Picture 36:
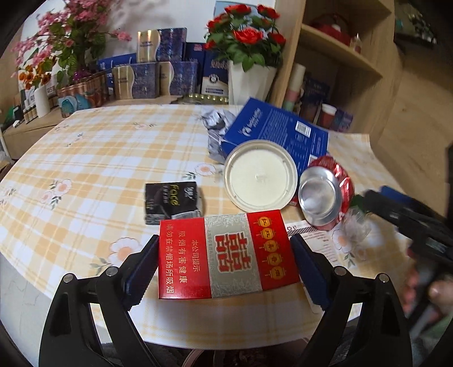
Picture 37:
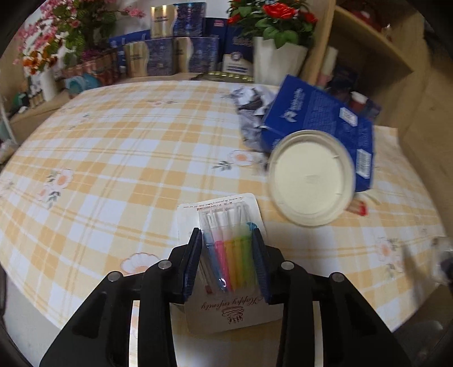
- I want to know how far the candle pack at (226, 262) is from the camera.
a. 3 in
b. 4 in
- b
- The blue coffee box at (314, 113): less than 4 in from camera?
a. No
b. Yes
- a
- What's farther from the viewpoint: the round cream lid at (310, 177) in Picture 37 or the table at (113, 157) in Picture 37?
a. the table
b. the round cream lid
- a
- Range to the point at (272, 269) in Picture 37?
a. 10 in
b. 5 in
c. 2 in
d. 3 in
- d
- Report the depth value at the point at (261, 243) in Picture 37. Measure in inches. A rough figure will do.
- 4 in
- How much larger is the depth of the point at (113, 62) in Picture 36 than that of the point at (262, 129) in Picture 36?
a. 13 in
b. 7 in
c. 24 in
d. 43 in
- a
